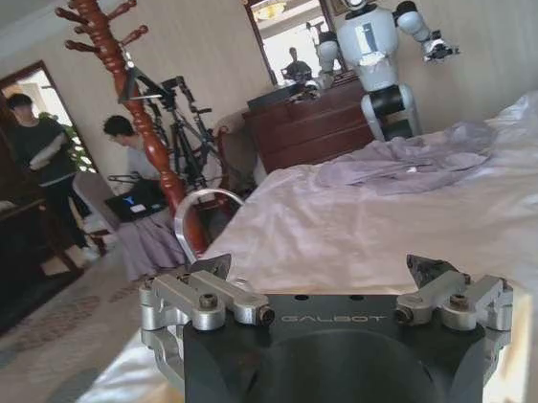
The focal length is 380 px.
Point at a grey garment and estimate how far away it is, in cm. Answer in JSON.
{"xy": [419, 164], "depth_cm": 113.2}
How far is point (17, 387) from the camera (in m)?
2.012
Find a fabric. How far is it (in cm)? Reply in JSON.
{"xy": [151, 249], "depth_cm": 281.9}
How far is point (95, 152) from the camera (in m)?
4.331
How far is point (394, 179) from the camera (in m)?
1.128
